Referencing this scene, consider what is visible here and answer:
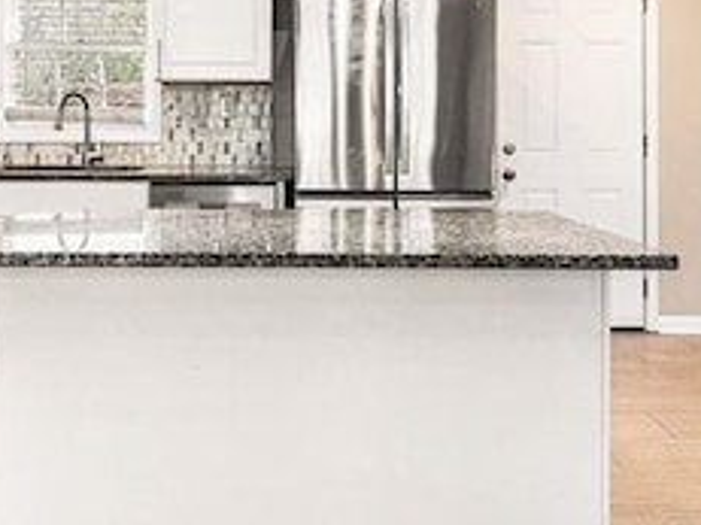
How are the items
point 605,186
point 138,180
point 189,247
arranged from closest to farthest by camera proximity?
1. point 189,247
2. point 138,180
3. point 605,186

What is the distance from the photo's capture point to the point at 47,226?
95.4 inches

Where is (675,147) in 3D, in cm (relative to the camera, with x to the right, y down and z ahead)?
(177, -65, 531)

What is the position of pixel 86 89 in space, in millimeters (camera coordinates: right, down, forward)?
(-1448, -946, 4985)

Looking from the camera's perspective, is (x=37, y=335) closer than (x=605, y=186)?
Yes

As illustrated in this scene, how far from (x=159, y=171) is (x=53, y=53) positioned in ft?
3.22

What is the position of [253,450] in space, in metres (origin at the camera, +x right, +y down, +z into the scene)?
(-0.24, 0.44, 2.34)

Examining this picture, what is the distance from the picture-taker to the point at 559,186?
528cm

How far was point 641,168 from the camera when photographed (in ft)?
17.4

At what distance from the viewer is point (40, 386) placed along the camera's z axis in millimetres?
2266

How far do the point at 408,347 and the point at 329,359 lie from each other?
19 centimetres

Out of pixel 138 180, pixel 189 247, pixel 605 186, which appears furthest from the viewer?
pixel 605 186

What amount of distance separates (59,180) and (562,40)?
2.80 m

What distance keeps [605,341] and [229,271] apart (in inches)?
36.1

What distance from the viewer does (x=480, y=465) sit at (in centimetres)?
238

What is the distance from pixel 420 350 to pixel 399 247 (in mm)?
323

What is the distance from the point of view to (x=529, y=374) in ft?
7.73

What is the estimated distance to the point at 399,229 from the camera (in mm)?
2456

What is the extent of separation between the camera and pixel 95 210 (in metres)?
4.45

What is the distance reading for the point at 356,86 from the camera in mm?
4477

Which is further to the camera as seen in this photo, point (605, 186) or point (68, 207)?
point (605, 186)

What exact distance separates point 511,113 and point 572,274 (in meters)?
3.01

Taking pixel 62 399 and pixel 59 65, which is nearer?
pixel 62 399
